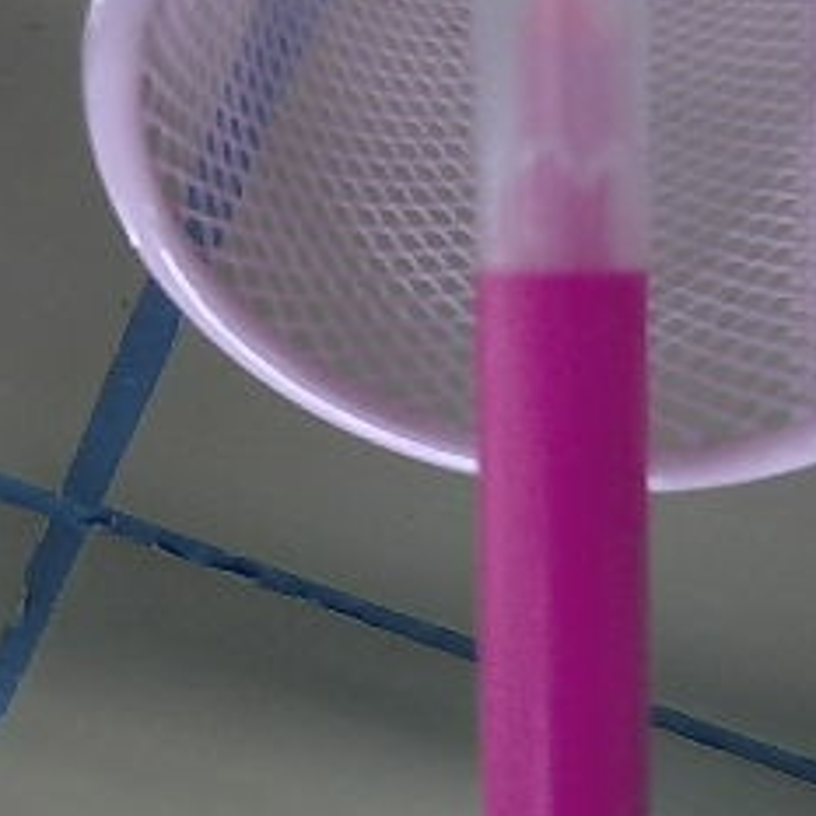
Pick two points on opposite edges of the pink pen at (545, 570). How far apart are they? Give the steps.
True size ≈ 1.4 cm
Edge pixels: (481, 570), (646, 570)
Size in pixels = 646 - 481 = 165 px
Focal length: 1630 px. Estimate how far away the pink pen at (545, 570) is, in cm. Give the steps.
Distance = focal length × true size / size in pixels = 1630 × 1.4 / 165 = 13.8 cm
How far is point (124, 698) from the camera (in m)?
0.456
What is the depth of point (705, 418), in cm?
17.9
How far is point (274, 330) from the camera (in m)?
0.173
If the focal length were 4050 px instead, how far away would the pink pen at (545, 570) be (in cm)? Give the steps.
Distance = focal length × true size / size in pixels = 4050 × 1.4 / 165 = 34.4 cm
